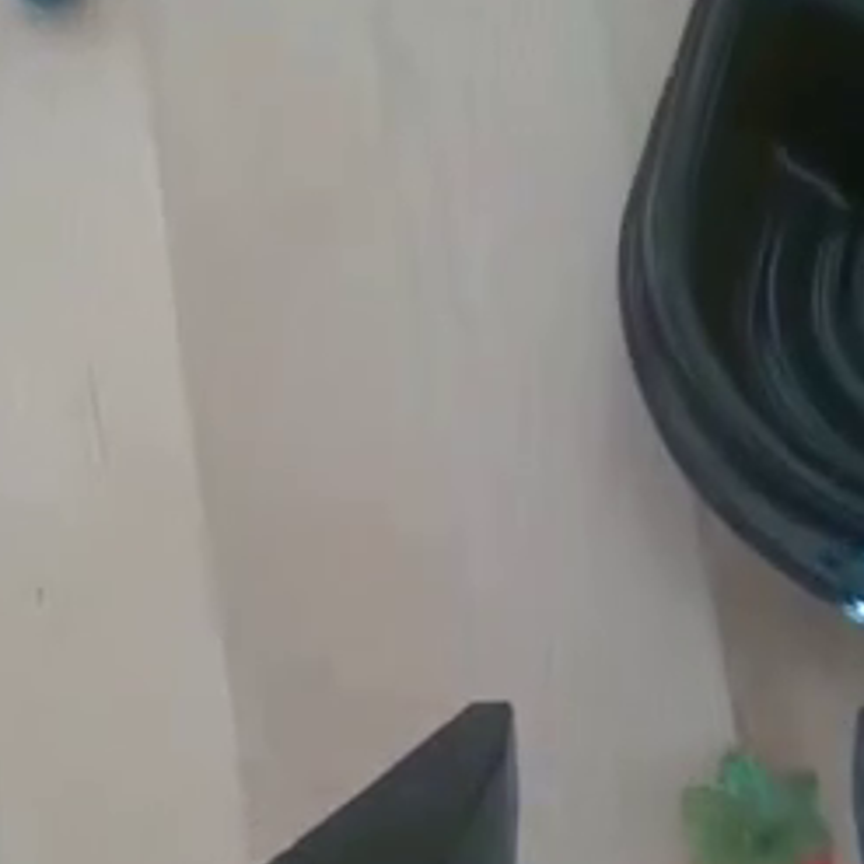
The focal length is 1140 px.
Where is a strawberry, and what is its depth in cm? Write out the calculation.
Position in the image: (760, 841)
Opposite edges: (695, 860), (830, 837)
Size in pixels = √((830 − 695)² + (860 − 837)²) = 137 px
True size ≈ 2.3 cm
Depth = focal length × true size ÷ size in pixels = 1140 × 2.3 ÷ 137 = 19.1 cm
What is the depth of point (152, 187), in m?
0.226
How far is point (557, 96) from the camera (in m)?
0.229
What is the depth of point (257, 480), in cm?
22.0
